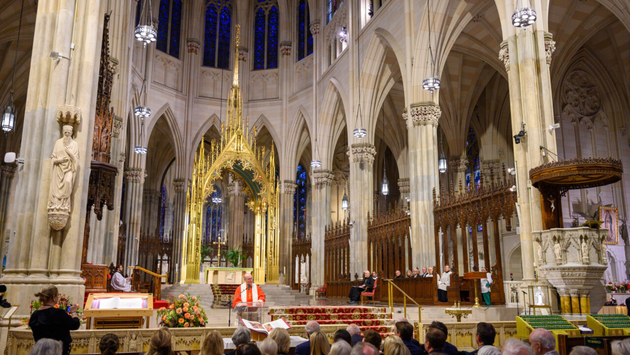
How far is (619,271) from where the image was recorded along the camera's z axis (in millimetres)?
18391

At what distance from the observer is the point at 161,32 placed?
90.4 ft

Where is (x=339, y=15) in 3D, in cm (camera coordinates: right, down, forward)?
(117, -761, 2389)

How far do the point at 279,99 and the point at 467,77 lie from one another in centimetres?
1072

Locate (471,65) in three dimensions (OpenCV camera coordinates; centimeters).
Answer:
(682, -487, 2214)

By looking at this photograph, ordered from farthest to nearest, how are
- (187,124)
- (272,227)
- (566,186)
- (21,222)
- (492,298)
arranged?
(187,124) > (272,227) > (492,298) > (566,186) > (21,222)

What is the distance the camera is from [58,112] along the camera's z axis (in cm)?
805

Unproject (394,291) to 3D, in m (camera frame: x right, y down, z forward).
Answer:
(2.64, 3.76, 16.80)

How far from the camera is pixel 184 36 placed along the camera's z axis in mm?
28406

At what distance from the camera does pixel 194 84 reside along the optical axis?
2803 centimetres

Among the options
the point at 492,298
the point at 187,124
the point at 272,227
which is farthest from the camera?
the point at 187,124

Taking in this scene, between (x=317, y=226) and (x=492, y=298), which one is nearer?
(x=492, y=298)

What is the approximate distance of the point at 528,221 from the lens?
11078 millimetres

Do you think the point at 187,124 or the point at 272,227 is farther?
the point at 187,124

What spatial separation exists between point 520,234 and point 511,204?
63.4 inches

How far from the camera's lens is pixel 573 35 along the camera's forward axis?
1830 centimetres

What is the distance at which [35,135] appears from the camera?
26.3 feet

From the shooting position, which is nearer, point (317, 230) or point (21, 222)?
point (21, 222)

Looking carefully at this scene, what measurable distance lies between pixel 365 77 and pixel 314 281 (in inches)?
369

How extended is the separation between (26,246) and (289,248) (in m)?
19.6

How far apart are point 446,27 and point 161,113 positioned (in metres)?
15.6

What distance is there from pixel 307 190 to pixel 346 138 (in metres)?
5.82

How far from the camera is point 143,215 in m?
32.2
